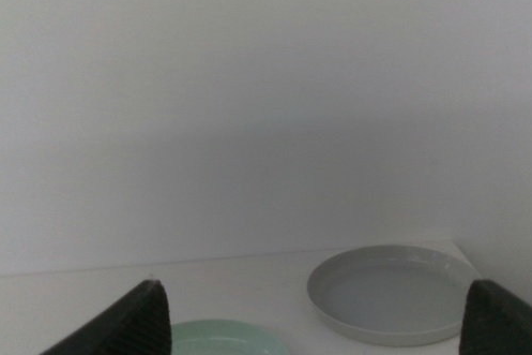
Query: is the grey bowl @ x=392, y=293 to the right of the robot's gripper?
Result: yes
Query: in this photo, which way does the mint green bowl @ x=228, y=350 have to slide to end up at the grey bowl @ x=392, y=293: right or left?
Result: right
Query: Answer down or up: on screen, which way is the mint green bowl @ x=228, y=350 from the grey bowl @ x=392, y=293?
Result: down
